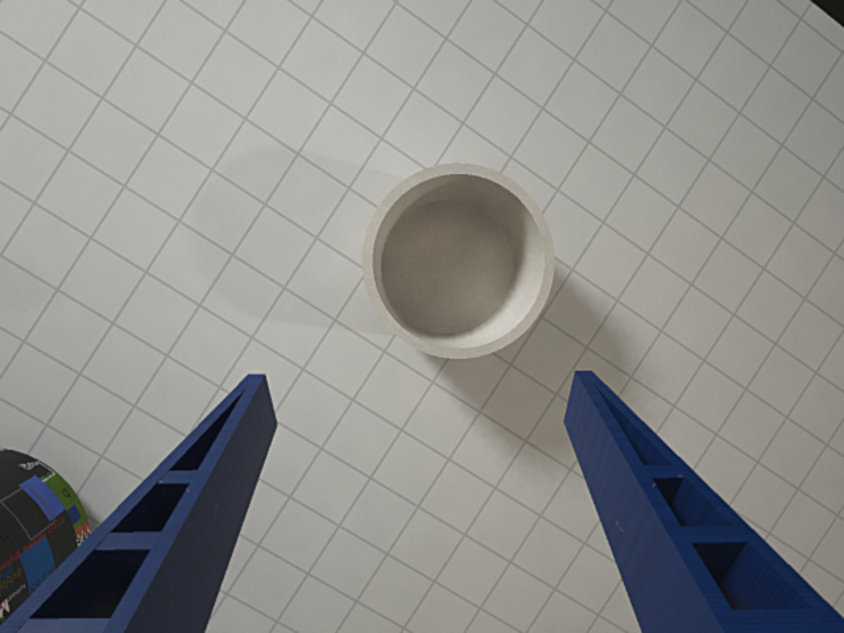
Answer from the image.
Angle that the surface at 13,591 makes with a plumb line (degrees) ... 4°
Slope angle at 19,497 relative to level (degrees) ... 82°
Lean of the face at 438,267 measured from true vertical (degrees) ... 90°
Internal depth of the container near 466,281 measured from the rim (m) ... 0.030 m
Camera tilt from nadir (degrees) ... 5°
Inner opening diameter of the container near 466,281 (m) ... 0.061 m
